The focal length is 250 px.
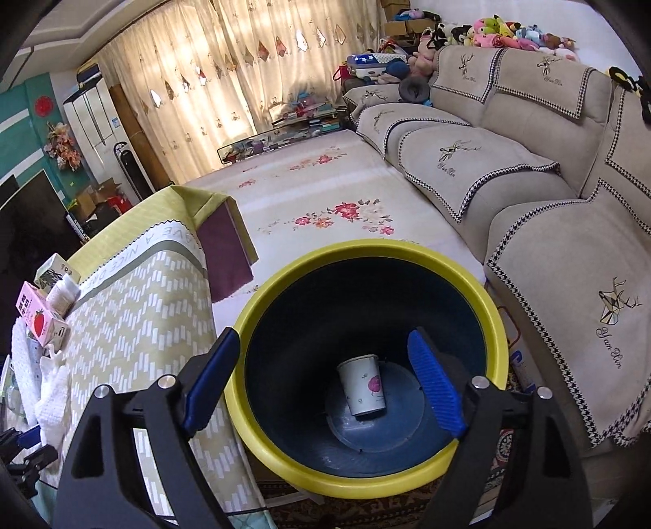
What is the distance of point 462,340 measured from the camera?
0.202 m

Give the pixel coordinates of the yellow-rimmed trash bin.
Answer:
(365,475)

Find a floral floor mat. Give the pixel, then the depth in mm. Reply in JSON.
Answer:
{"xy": [326, 204], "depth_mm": 1229}

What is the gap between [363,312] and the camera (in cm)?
29.4

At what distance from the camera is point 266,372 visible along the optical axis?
231 millimetres

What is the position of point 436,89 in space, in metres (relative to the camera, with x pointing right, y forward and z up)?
(0.825, 1.349, 1.291)

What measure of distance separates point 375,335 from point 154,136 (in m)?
3.016

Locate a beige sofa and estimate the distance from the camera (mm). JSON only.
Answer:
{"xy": [528, 195], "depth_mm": 573}

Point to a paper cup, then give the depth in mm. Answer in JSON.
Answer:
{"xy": [361, 385], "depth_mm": 283}

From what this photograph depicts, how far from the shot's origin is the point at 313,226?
111.8cm

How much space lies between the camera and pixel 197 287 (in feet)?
0.873

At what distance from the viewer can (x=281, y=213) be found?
1.270 meters

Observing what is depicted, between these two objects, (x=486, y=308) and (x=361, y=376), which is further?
(x=361, y=376)

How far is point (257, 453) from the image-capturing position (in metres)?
0.134

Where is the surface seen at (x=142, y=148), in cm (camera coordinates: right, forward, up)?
(-194.9, 195.4, 127.4)

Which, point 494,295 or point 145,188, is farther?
point 145,188

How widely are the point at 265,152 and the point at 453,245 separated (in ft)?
6.283

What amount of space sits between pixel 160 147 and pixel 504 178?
3.038 m

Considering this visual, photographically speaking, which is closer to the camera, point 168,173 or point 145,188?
point 145,188

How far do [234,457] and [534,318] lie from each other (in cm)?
65.3

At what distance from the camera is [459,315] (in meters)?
0.207
